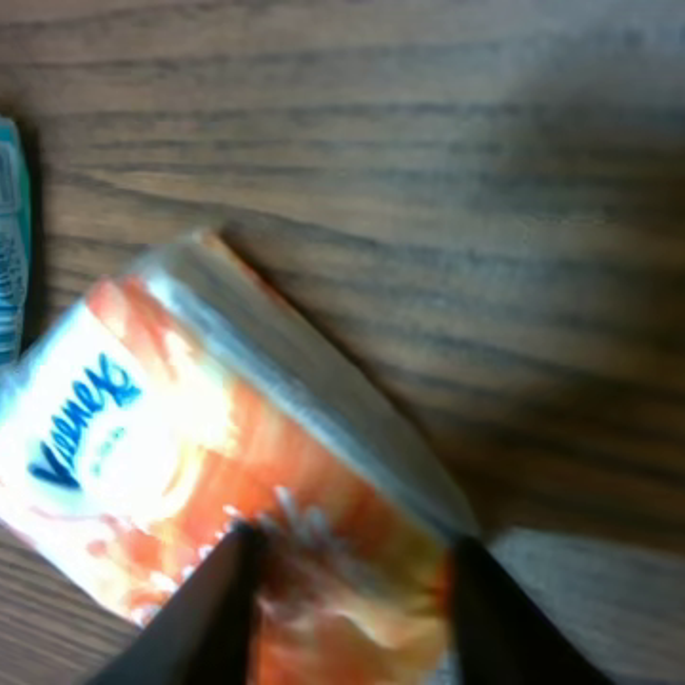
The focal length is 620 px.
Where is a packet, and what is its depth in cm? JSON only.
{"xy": [187, 419], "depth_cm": 9.6}
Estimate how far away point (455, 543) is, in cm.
9.0
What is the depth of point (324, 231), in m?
0.10
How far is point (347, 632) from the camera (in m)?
0.10
